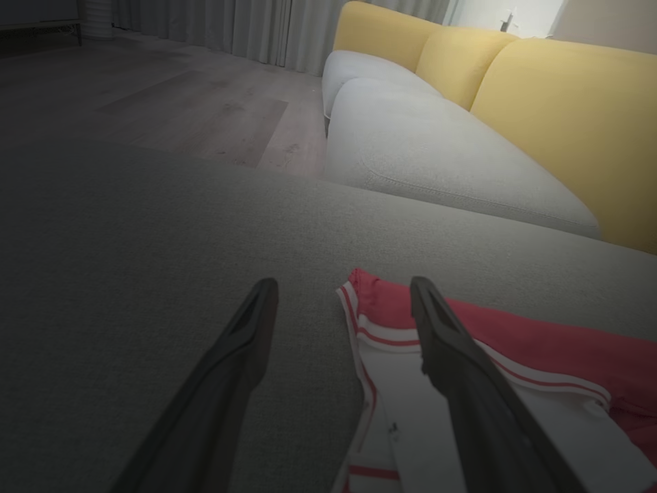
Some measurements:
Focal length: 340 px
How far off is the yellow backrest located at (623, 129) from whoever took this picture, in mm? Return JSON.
{"result_mm": 716}
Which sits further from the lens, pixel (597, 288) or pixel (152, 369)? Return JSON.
{"result": "pixel (597, 288)"}
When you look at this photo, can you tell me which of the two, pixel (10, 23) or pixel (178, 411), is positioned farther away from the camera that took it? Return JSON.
{"result": "pixel (10, 23)"}
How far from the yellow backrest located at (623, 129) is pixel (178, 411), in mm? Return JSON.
{"result_mm": 999}
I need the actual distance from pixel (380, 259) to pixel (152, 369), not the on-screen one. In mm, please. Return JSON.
{"result_mm": 185}
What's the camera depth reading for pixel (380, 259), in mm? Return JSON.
{"result_mm": 286}
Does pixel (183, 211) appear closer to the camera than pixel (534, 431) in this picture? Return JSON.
{"result": false}
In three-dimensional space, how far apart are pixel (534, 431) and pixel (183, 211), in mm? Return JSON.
{"result_mm": 295}
